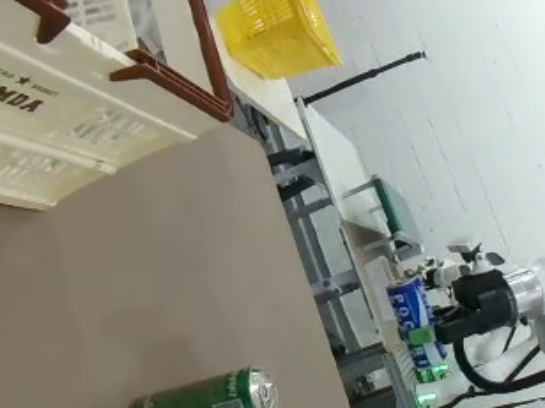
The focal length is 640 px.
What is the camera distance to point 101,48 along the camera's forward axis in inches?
14.13

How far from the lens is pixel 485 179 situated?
437.6cm

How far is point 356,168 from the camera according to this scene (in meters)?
3.30

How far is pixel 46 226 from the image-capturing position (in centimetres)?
57.6

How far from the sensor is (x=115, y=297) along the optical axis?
0.64 meters

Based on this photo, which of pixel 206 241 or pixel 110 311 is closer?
pixel 110 311

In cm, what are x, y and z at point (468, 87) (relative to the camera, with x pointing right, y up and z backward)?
(139.3, 86.1, -444.3)

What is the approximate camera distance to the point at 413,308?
85.7 centimetres

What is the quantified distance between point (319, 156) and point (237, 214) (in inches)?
66.36

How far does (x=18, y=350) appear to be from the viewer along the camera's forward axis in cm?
47.7

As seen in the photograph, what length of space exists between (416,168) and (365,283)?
2151mm

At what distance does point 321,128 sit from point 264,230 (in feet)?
6.20

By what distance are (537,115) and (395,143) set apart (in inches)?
41.87

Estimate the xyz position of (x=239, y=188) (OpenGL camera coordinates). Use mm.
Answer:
(-58, 28, -1125)

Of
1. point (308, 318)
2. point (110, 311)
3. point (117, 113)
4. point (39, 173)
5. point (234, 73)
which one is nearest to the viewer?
point (117, 113)

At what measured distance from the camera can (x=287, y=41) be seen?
1.42 m

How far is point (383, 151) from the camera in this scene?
472.3 cm

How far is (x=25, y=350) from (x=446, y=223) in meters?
4.26

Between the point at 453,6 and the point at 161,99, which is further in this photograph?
the point at 453,6

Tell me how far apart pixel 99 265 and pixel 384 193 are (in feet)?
7.52

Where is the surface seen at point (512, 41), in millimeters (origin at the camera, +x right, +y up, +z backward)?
(1690, 1197, -4294)

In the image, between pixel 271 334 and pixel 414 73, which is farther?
pixel 414 73

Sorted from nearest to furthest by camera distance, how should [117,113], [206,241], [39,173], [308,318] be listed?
1. [117,113]
2. [39,173]
3. [206,241]
4. [308,318]
